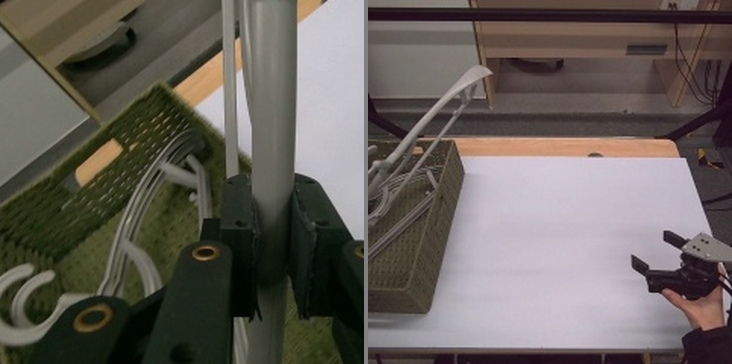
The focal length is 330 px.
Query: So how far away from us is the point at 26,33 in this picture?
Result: 129.0 cm
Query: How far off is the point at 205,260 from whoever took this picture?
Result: 7.1 cm
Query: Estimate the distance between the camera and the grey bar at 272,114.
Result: 8.2 cm
